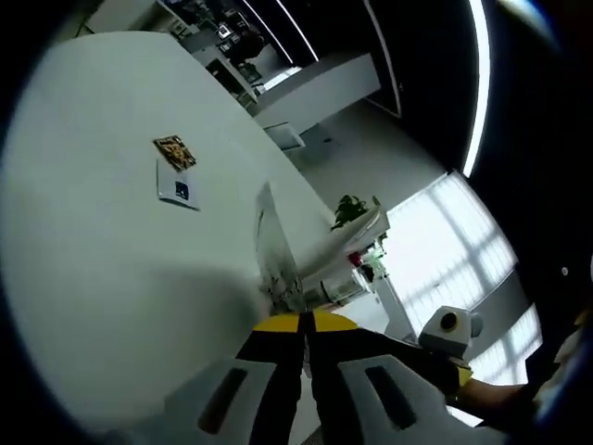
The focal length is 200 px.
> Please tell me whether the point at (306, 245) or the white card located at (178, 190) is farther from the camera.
the point at (306, 245)
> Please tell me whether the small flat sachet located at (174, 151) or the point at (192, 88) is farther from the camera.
the point at (192, 88)
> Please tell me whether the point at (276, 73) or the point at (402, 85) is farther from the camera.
the point at (276, 73)
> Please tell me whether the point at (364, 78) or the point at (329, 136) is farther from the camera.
the point at (329, 136)
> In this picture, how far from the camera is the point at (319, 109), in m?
~2.74 metres
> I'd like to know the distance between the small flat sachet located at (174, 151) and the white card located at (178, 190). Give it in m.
~0.07 metres
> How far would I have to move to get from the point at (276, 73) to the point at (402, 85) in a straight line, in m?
~4.17 metres
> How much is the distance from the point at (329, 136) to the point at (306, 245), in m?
~3.37 metres
